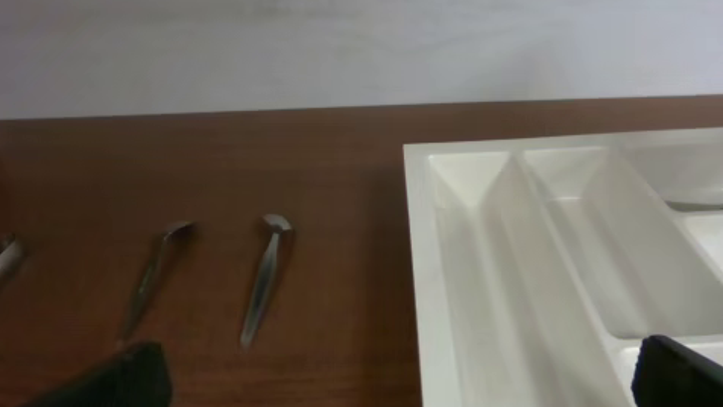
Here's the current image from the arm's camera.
Question: Is it the case that point (413, 44) is closer to the camera than point (102, 248)?
Answer: No.

Question: what depth is point (409, 170) at
Roughly is fine.
Answer: 39 centimeters.

Question: From the camera, how far is point (517, 340)? Roughly is fine.
Answer: 31 centimeters.

